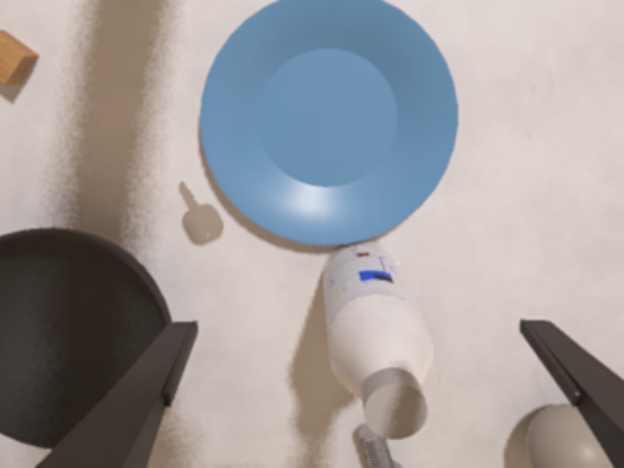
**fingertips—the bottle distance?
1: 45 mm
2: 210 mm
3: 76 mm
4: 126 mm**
4: 126 mm

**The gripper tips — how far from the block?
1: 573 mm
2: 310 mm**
2: 310 mm

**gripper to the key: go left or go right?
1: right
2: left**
2: left

